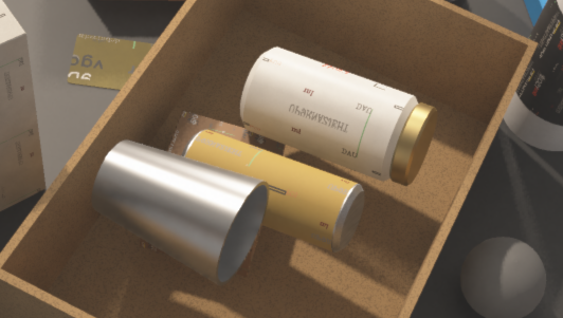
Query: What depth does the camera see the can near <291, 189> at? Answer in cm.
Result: ~79.0 cm
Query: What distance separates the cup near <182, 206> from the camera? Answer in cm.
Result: ~73.9 cm
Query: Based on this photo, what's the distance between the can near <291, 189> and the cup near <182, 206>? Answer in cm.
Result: ~9.0 cm
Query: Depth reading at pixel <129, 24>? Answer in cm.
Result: ~99.5 cm
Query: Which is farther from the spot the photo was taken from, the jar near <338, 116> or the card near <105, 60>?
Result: the card
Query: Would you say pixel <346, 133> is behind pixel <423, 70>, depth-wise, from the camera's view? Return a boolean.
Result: false
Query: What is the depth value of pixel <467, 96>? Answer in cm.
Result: ~96.4 cm
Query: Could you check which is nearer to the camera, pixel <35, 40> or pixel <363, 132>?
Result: pixel <363, 132>
